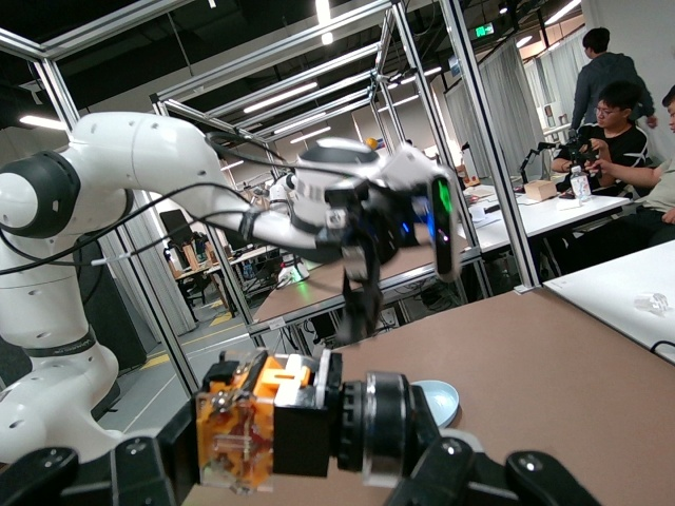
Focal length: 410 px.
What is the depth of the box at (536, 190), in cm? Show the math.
Actual size ≈ 18.2 cm
Edges: (526, 193), (555, 186)
Size in pixels = sqrt((555 - 526)^2 + (193 - 186)^2) = 30 px
Distance = focal length * actual size / size in pixels = 410 * 18.2 / 30 = 248.7 cm
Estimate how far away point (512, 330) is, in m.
1.079
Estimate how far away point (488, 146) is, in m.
1.216
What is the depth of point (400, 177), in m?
0.398
